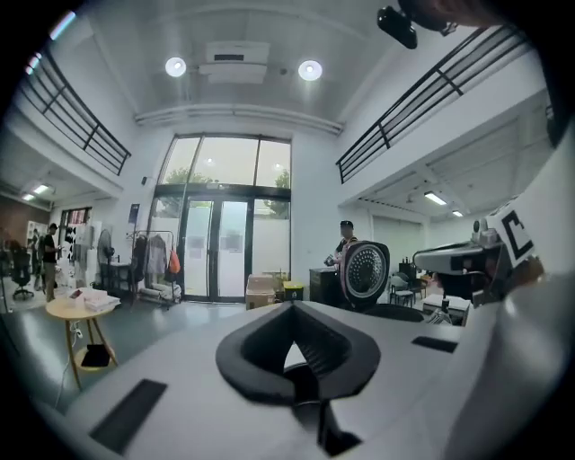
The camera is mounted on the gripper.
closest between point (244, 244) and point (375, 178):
point (375, 178)
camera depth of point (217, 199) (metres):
2.91
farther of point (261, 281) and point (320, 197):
point (320, 197)
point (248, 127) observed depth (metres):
3.06
